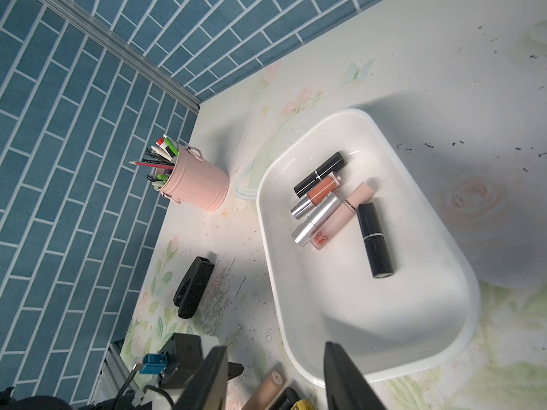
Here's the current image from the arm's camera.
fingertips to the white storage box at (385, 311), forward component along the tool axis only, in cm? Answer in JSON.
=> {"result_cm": 11.3}
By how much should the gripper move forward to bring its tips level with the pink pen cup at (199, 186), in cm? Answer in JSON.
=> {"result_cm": 37.6}
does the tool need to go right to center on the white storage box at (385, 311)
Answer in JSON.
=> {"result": true}
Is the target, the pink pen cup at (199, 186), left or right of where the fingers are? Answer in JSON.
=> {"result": "left"}
